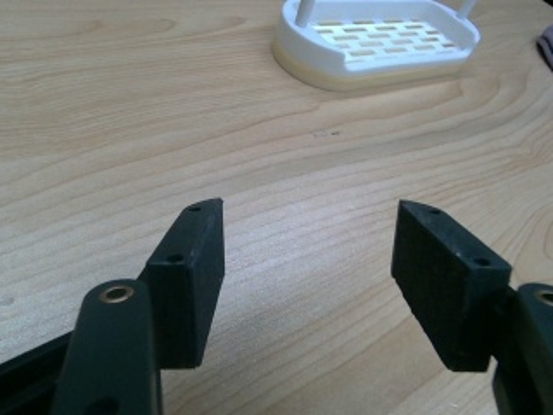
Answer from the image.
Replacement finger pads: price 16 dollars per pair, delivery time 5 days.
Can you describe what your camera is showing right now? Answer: Two dark gripper fingers are held open above a light wood-grain surface, with a white slotted plastic tray or rack near the top and a dark item partly visible at the right edge.
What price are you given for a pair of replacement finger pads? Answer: 16 dollars per pair
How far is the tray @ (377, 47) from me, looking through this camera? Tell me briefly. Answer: It's roughly 25.5 cm from the lens.
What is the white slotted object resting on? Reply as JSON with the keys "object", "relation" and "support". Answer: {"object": "white slotted tray", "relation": "on", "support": "wood-grain surface"}
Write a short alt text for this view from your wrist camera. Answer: An open black robot gripper over a wooden-looking tabletop with a white slotted tray beyond it.
